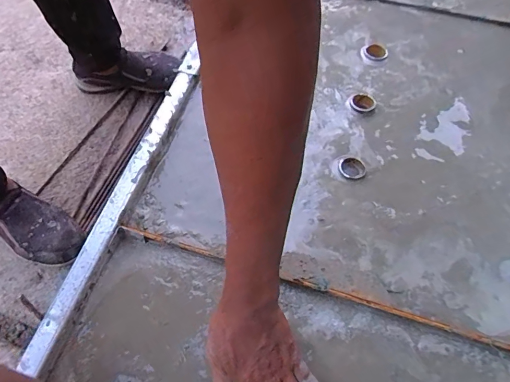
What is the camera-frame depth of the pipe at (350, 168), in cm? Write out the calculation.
Edge pixels: (337, 168), (366, 168)
True size parallel to the image plane ~ 4.5 cm
Size in pixels = 366 - 337 = 29 px
Focal length ~ 350 px
Depth = focal length * true size / size in pixels = 350 * 4.5 / 29 = 54.3 cm
